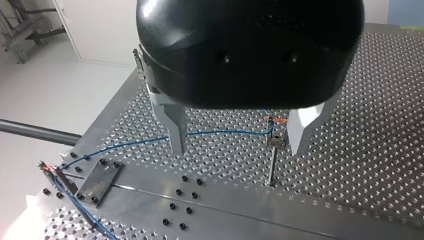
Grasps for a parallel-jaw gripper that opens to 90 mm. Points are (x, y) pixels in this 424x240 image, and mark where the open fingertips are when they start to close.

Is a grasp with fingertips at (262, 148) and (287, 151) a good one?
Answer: Yes

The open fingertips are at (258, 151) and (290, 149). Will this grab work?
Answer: Yes

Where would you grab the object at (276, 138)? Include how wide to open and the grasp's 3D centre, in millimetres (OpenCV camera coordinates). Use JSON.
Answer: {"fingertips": [[261, 141], [288, 158]], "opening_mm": 53, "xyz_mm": [97, 37, 489]}

